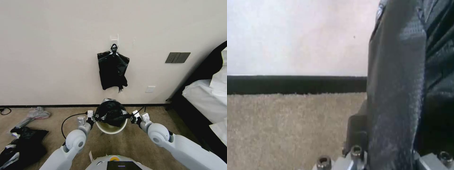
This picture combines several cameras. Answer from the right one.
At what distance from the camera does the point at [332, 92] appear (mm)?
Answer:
597 millimeters
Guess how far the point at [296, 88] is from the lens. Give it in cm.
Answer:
56.7 centimeters
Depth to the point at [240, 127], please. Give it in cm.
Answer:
49.5 centimeters
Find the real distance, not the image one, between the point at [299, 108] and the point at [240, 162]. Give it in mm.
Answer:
178 millimeters
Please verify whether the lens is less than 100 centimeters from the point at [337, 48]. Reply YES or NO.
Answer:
YES
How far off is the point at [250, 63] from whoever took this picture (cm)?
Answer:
51.2 centimeters
